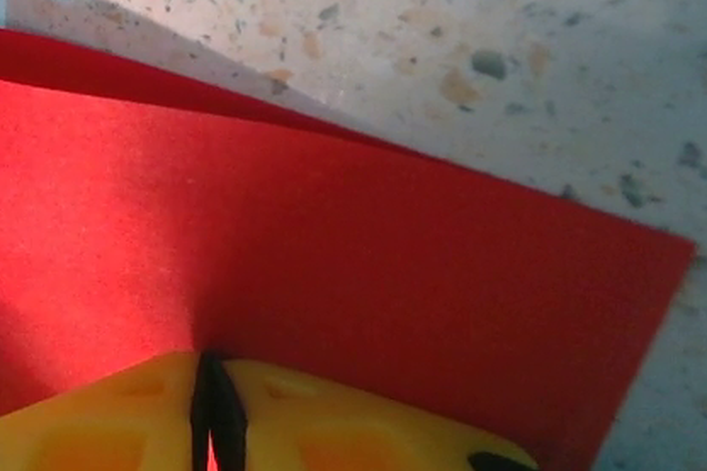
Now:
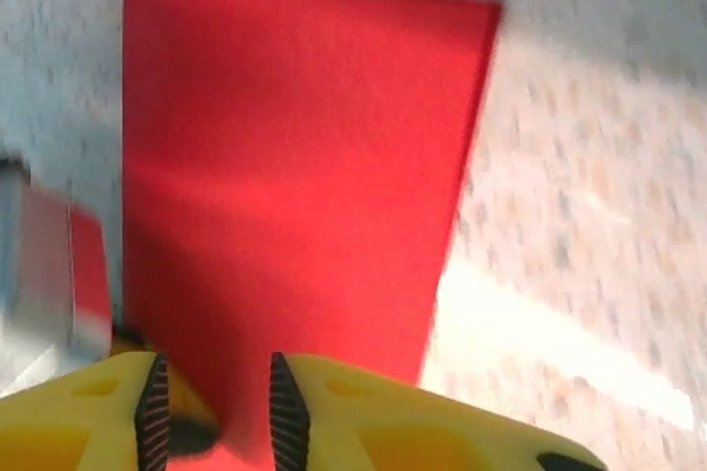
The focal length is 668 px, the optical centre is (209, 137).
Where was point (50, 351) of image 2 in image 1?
moved
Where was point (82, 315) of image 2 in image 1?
moved
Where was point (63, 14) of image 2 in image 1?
out of view
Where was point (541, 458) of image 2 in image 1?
on the gripper
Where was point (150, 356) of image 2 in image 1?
on the gripper
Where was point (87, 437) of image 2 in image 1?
on the gripper
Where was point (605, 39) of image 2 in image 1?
out of view
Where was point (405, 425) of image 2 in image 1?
on the gripper
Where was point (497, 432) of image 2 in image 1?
on the gripper
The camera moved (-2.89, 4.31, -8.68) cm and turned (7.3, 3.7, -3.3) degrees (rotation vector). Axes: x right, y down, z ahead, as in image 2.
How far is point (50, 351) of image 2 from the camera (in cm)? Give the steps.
In image 1: it moved, so can't triangulate
Depth by eye ~ 11.8 cm
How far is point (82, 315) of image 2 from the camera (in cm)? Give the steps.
In image 1: it moved, so can't triangulate
Depth by eye ~ 12.3 cm
